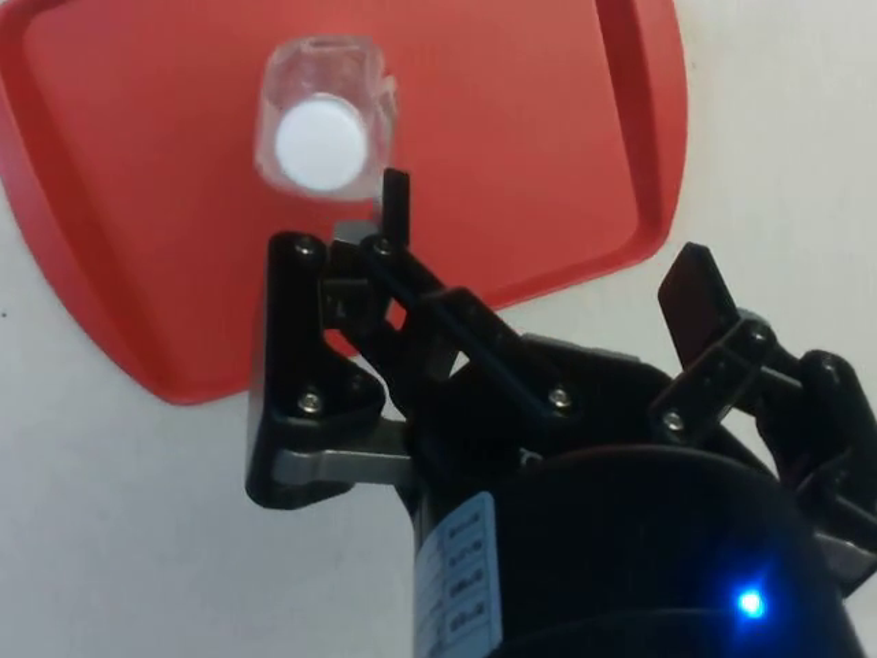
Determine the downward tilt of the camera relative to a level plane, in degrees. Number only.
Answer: 68
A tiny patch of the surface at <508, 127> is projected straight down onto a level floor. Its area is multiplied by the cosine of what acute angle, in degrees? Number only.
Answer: 1
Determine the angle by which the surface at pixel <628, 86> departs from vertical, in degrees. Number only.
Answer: 33
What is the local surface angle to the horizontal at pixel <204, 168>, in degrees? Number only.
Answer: 0
